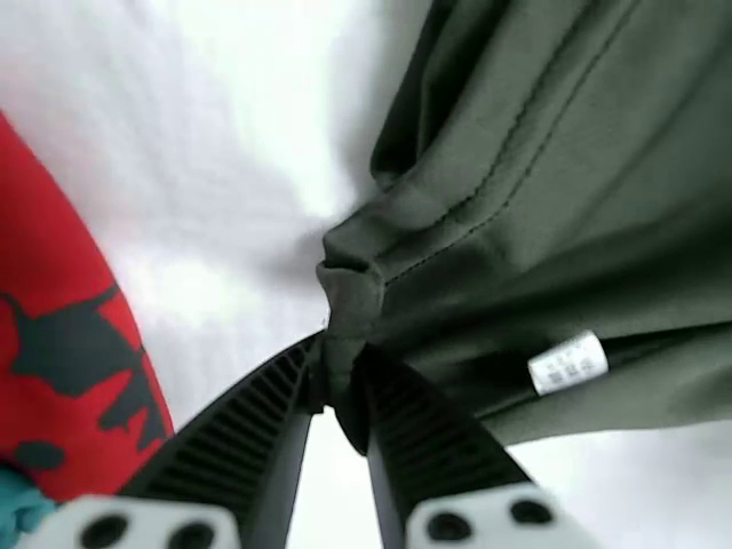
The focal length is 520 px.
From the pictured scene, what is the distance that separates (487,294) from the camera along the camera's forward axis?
13.5 centimetres

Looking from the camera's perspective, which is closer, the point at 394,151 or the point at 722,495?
the point at 394,151

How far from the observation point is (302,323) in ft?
0.469

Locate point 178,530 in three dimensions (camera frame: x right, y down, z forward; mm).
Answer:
(-24, 36, 71)

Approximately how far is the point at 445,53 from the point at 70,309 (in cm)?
9.7

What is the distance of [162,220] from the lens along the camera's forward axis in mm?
123

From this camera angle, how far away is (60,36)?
10.1 centimetres

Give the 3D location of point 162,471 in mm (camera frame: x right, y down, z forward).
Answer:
(-31, 33, 84)

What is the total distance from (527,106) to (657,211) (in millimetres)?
49

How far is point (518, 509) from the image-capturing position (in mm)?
76

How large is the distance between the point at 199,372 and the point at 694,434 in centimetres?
16.6

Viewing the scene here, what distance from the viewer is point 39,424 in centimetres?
12.7

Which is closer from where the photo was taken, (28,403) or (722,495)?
(28,403)

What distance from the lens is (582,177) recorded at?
119 mm

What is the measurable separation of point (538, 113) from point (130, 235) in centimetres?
9.6

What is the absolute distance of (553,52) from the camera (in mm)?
104

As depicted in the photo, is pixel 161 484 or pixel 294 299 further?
pixel 294 299

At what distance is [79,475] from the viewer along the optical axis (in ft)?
0.443

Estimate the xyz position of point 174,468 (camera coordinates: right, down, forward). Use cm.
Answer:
(-2.9, 3.2, 8.4)

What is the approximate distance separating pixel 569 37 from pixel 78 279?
11.4cm

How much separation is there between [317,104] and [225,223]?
3.6 centimetres

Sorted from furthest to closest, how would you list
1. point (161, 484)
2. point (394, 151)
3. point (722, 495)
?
point (722, 495), point (394, 151), point (161, 484)

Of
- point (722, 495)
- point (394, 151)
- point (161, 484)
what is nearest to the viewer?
point (161, 484)
